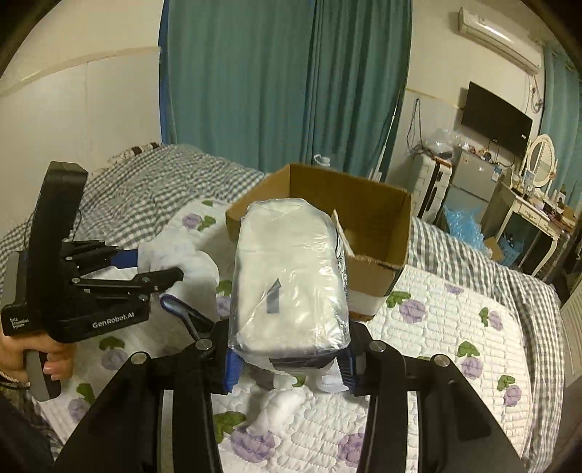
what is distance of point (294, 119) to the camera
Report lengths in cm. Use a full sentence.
Along the camera's viewing axis, point (294, 119) is 186.3 cm out.
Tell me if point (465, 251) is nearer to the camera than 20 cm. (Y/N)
N
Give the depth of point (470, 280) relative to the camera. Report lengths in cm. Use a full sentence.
The z-distance from the camera to point (470, 280) is 34.4 cm.
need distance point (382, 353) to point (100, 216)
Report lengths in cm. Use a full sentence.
The distance separating point (382, 353) and point (100, 216) is roughly 72.0 cm.
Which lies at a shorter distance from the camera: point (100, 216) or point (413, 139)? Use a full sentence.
When point (100, 216) and point (413, 139) are compared by distance to the camera, the closer is point (100, 216).
